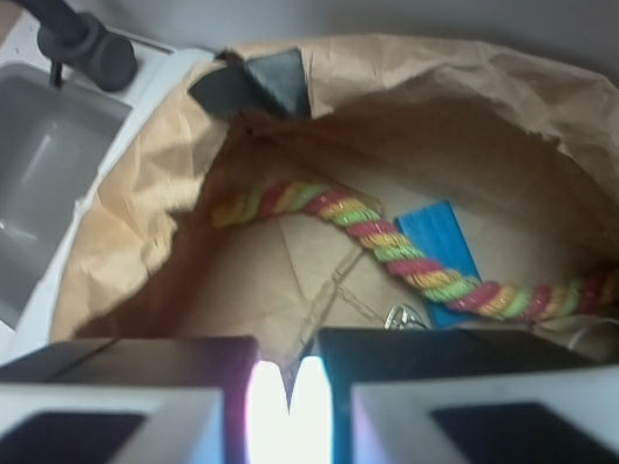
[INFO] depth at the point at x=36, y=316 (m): 0.235
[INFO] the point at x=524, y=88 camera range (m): 0.134
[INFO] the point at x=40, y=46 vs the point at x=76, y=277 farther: point at x=40, y=46
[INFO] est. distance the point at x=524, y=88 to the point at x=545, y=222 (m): 0.101
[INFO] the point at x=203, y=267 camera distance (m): 0.229
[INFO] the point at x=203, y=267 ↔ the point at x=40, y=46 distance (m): 0.204
